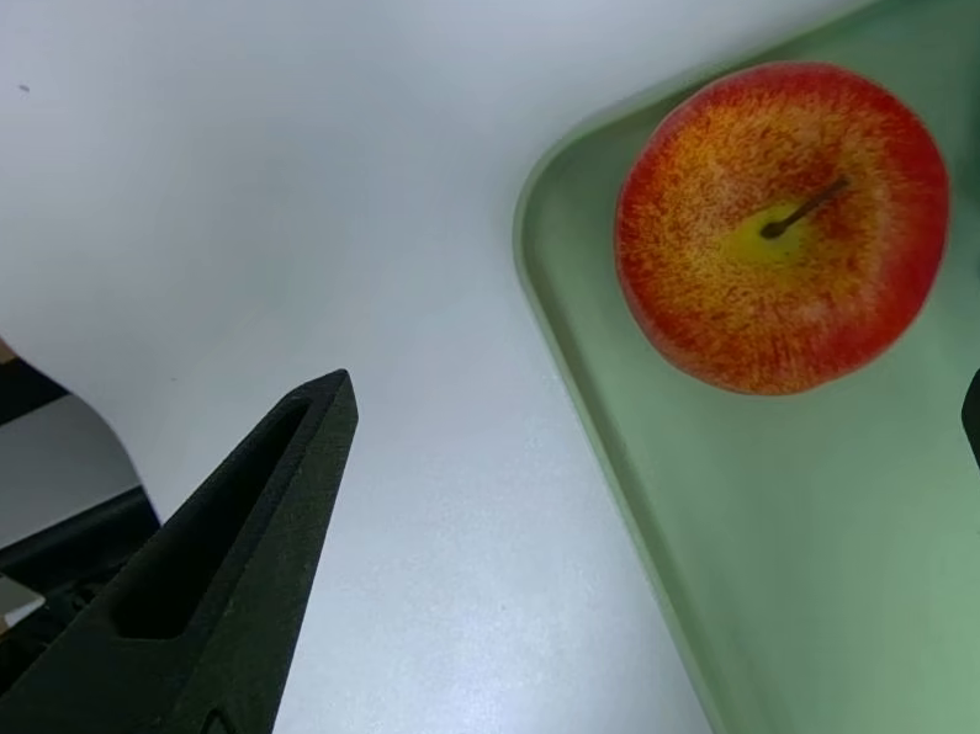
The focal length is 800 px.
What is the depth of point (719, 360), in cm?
18.3
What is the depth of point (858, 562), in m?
0.240
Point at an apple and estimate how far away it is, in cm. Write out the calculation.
Position in the image: (782, 211)
Edges: (700, 378), (862, 77)
Size in pixels = sqrt((862 - 700)^2 + (378 - 77)^2) = 342 px
Physical size: about 7.2 cm
Distance from the camera = focal length * physical size / size in pixels = 800 * 7.2 / 342 = 16.8 cm
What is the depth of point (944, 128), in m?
0.225
